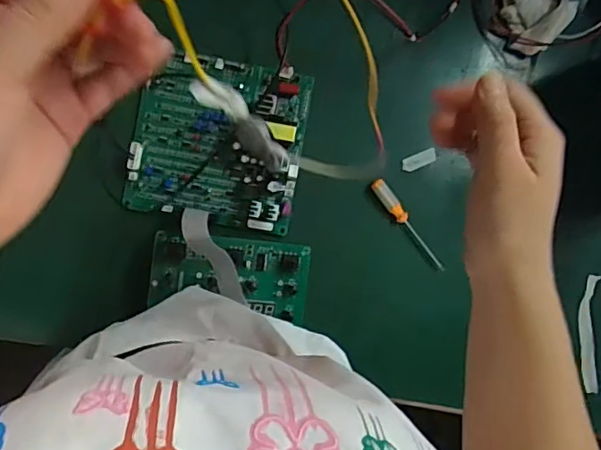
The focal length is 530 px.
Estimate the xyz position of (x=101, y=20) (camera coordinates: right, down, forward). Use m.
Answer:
(-0.074, -0.076, 0.196)

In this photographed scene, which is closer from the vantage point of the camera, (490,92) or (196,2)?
(490,92)

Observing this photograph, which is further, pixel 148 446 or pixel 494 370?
pixel 494 370

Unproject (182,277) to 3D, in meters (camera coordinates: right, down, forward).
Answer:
(-0.123, 0.055, 0.556)

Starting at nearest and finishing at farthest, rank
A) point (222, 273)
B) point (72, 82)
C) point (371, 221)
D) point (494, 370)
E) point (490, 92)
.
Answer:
point (72, 82), point (490, 92), point (494, 370), point (222, 273), point (371, 221)

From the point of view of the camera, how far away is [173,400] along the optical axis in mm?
239

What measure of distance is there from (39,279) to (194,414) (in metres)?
0.370

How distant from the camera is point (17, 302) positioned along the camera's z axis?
525 millimetres

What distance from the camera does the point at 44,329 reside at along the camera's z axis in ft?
1.759

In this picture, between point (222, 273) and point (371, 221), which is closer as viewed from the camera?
point (222, 273)

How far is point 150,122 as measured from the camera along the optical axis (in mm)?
565

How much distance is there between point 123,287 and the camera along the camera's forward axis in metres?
0.558

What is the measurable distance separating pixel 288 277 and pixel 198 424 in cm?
35.5

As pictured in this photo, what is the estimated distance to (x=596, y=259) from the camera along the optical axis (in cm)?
66.8

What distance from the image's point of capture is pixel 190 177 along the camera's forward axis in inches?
22.59

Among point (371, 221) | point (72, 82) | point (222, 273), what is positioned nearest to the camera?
point (72, 82)

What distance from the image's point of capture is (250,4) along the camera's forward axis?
1.943 ft

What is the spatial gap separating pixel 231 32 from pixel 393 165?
0.240 m

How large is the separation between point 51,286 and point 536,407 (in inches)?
17.79

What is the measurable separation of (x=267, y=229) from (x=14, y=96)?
403 millimetres

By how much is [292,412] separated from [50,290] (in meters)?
0.384

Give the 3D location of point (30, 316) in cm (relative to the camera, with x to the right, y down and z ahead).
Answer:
(-26.9, 9.1, 53.1)

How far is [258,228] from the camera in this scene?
584 millimetres
